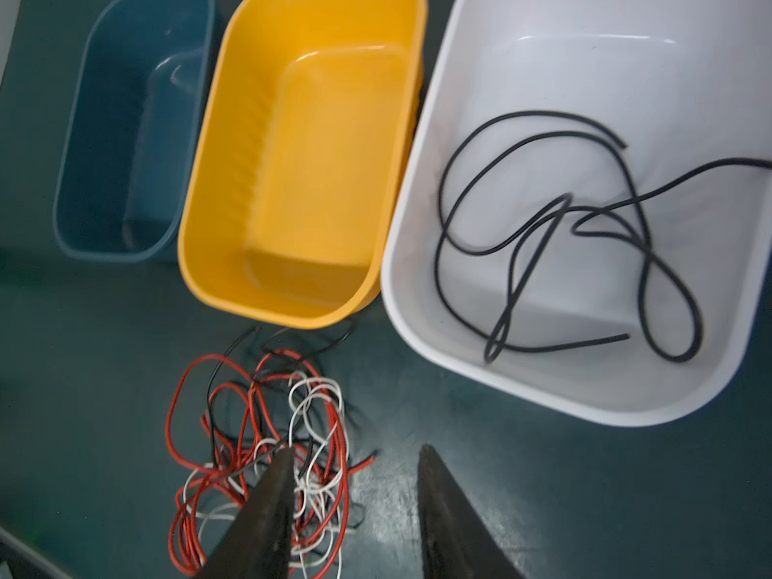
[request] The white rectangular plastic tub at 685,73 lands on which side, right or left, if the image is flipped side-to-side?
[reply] left
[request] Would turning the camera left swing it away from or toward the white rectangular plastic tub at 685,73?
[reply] away from
